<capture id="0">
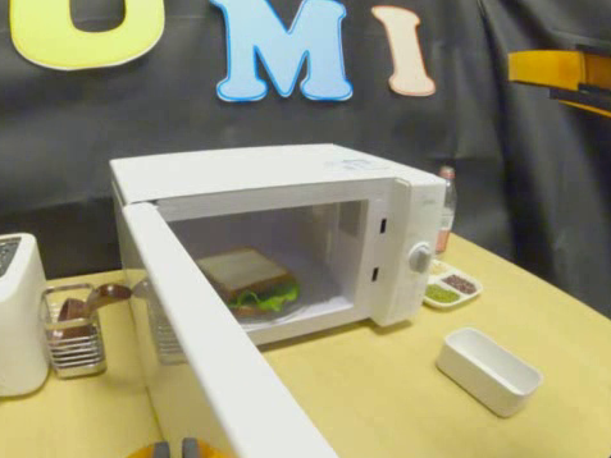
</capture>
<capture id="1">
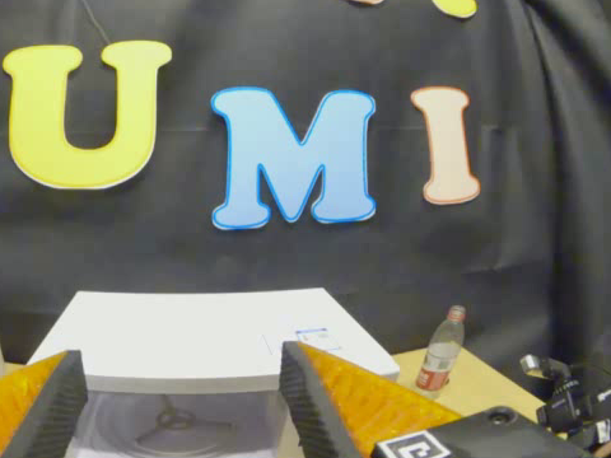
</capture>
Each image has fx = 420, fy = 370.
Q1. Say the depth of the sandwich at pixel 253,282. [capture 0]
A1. Approx. 61.0 centimetres

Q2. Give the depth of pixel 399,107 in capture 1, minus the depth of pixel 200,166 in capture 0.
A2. 34.1 centimetres

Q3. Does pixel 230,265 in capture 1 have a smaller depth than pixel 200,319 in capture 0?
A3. No

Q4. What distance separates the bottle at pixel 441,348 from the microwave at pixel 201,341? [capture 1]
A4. Approx. 45.3 centimetres

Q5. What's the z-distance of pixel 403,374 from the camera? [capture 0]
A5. Approx. 55.1 centimetres

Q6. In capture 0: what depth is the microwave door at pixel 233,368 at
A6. Approx. 17.5 centimetres

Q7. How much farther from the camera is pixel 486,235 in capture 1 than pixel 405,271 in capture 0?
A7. 40.2 centimetres

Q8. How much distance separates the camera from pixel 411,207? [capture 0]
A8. Approx. 56.1 centimetres

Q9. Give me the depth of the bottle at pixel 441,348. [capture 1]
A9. Approx. 70.5 centimetres

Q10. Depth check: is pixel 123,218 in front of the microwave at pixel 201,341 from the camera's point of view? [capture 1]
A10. No

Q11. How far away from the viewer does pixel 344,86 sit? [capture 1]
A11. Approx. 84.4 centimetres

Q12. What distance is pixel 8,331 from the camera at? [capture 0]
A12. Approx. 35.7 centimetres

